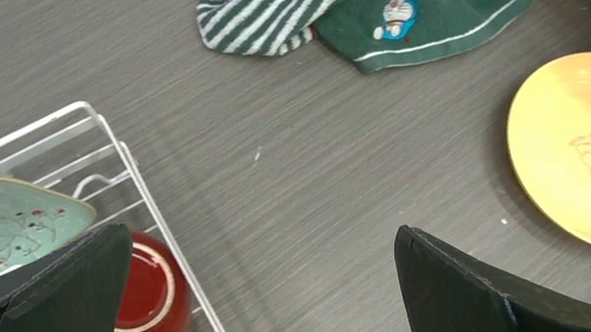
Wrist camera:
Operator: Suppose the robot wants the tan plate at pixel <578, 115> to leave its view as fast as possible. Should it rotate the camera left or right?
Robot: left
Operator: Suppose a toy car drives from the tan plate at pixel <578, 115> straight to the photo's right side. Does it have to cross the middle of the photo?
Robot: no
